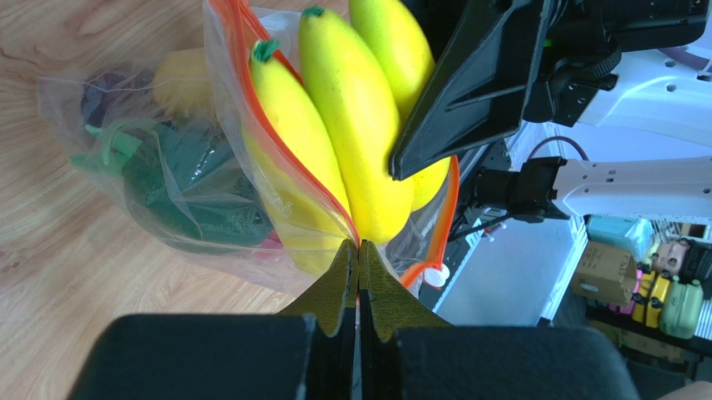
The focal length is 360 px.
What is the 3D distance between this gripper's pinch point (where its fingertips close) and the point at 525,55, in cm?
11.6

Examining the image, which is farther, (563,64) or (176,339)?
(563,64)

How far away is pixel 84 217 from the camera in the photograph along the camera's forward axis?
263mm

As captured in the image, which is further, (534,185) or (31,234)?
(534,185)

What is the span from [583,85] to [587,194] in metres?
0.23

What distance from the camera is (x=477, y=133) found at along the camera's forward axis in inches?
7.05

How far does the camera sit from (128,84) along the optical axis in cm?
26.6

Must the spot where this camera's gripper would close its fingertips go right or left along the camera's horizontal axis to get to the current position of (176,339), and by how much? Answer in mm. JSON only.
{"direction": "left", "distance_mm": 16}

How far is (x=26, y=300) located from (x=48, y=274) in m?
0.02

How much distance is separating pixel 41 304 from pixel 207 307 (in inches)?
4.67

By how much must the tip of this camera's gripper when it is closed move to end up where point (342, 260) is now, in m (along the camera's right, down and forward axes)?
(-0.005, -0.001, -0.033)

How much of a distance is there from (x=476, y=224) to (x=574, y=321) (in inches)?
135.66

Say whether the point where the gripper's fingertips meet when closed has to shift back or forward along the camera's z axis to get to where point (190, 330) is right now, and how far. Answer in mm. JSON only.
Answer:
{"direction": "back", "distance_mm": 117}

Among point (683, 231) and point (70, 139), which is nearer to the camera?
point (70, 139)

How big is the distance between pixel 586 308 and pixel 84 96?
4180 millimetres

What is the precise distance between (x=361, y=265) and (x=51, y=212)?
257 mm

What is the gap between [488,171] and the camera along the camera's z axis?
0.58 m

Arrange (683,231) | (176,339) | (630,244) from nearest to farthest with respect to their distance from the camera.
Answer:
1. (176,339)
2. (630,244)
3. (683,231)

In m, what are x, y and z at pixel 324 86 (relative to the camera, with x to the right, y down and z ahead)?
(-0.014, -0.044, 0.137)

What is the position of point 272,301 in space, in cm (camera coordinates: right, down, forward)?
(-9.3, 10.3, 37.9)

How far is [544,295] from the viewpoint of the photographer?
0.87 m

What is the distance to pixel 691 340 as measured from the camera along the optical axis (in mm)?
2953

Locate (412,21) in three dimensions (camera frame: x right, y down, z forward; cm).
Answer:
(2.2, -7.7, 15.2)

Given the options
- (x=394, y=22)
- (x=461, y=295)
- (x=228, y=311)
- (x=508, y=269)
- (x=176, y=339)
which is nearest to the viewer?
(x=176, y=339)

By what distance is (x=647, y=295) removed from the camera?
316.3cm

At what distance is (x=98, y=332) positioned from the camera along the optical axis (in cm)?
27.8

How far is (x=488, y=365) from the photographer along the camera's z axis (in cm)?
3.1
